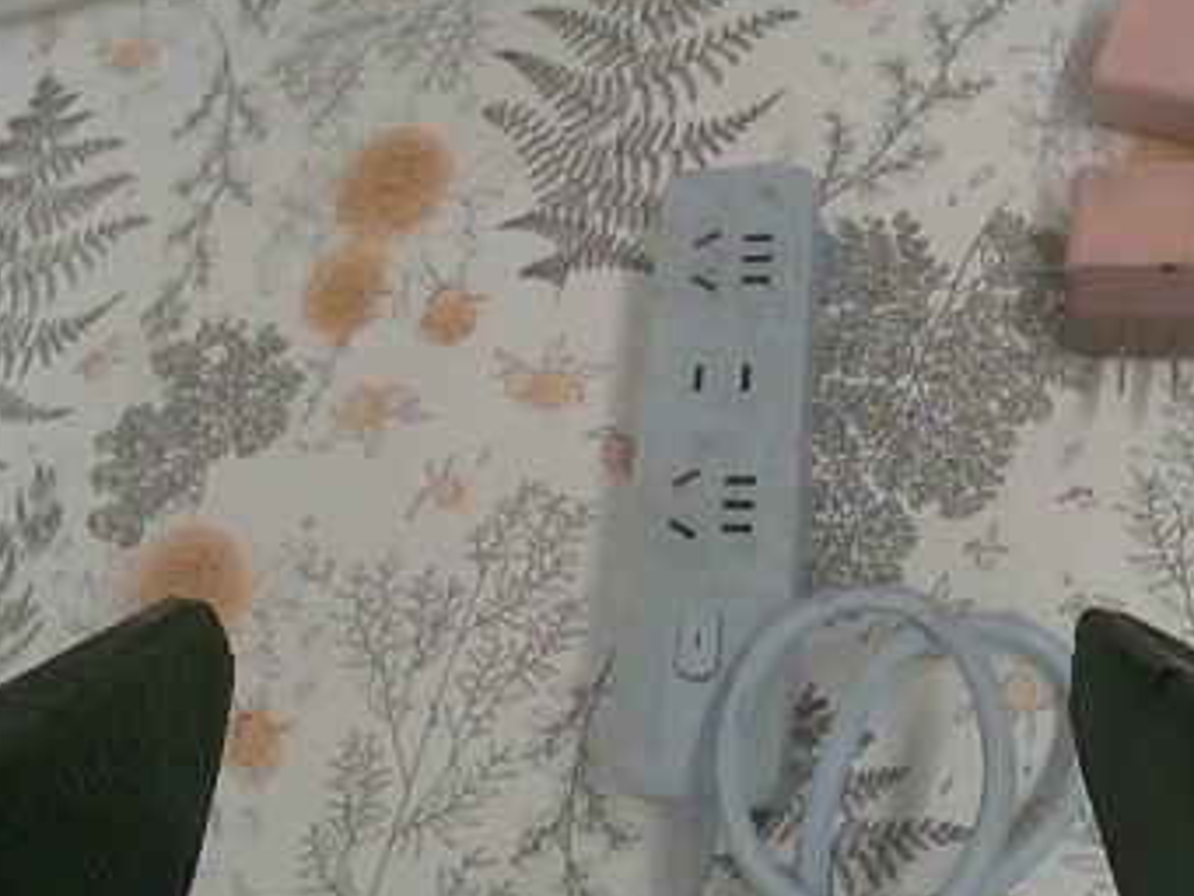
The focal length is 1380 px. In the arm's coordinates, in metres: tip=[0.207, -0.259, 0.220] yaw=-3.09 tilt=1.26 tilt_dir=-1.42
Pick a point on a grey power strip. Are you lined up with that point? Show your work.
Grey power strip: pixel (726, 407)
Where the gripper would land if lowered straight down: (887, 842)
Error right in the image ≈ -0.032 m
Error up in the image ≈ 0.108 m
Image right, in the arm's axes = (cos(yaw), sin(yaw)) = (cos(-3.09), sin(-3.09)) = (-0.999, -0.052)
Image up, in the arm's axes = (-sin(yaw), cos(yaw)) = (0.052, -0.999)
Move = error right * image right + error up * image up = -0.032 * (-0.999, -0.052) + 0.108 * (0.052, -0.999) = (0.038, -0.106) m
Target = tip + move = (0.207, -0.259) + (0.038, -0.106) = (0.245, -0.365) m
Distance to move = sqrt(0.038^2 + (-0.106)^2) = 0.113 m
Lined up (within 0.02 m)? 0.113 >= 0.02, so no
